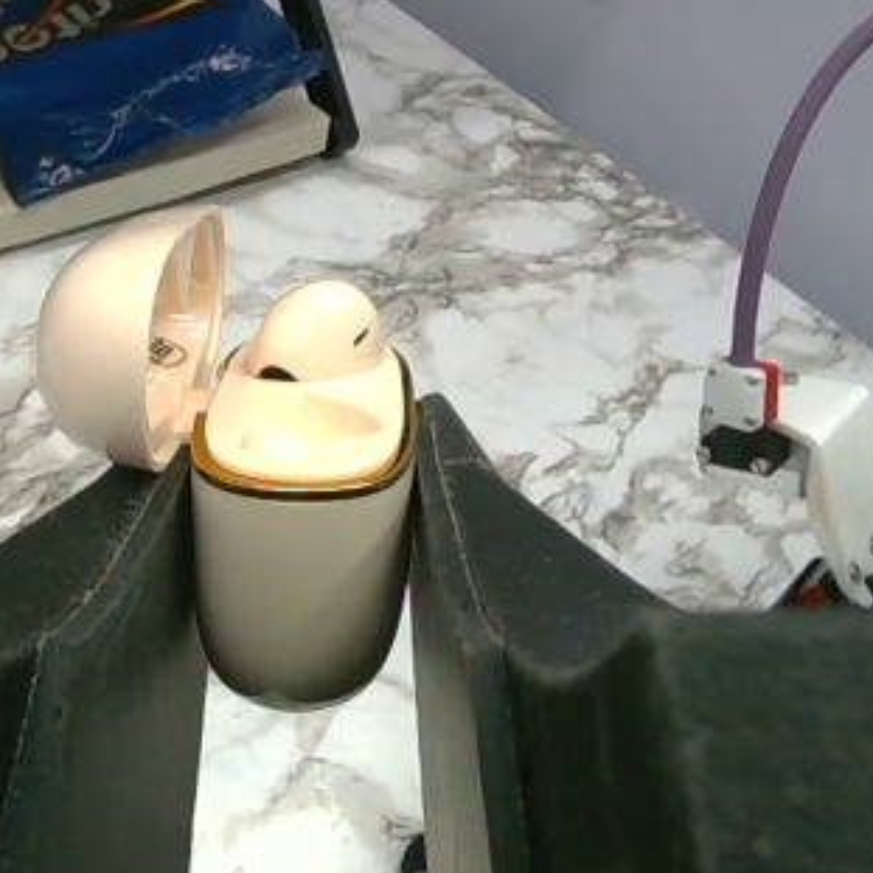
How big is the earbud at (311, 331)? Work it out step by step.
True span ≈ 1.5 cm
Edge pixels: (256, 331), (383, 331)
Span in the image = 383 - 256 = 127 px
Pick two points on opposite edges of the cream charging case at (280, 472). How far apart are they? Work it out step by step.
True span ≈ 5.0 cm
Edge pixels: (123, 226), (391, 645)
Span in the image = √((391 - 123)² + (645 - 226)²) = 497 px
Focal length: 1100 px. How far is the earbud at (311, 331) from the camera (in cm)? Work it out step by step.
Depth = focal length × true span / span in the image = 1100 × 1.5 / 127 = 13.0 cm
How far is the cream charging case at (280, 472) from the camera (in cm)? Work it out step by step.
Depth = focal length × true span / span in the image = 1100 × 5.0 / 497 = 11.1 cm
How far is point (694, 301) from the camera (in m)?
0.683
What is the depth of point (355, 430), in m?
0.112
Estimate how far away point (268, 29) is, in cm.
57.8
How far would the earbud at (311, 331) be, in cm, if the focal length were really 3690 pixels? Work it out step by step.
Depth = focal length × true span / span in the image = 3690 × 1.5 / 127 = 43.6 cm
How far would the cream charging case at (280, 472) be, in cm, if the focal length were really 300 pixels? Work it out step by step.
Depth = focal length × true span / span in the image = 300 × 5.0 / 497 = 3.0 cm
